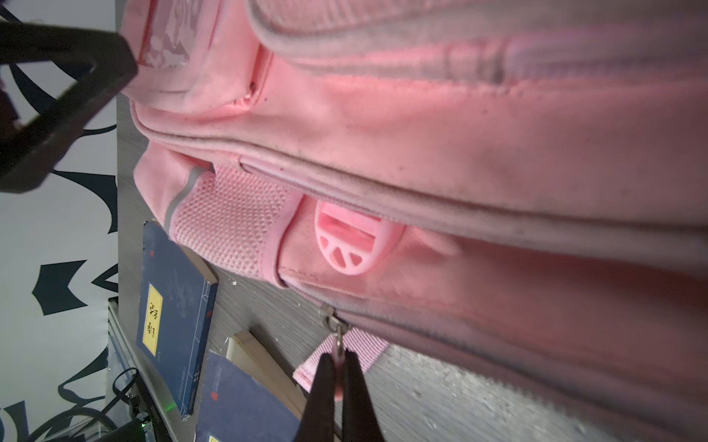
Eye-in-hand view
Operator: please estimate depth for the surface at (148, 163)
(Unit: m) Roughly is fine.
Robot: 0.16
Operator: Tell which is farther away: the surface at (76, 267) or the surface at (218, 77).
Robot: surface at (76, 267)
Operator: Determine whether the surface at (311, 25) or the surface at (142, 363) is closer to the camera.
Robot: surface at (311, 25)
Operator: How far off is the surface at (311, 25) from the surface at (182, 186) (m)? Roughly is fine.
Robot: 0.11
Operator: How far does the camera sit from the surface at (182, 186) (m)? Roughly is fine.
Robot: 0.14
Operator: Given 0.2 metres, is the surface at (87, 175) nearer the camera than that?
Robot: nope
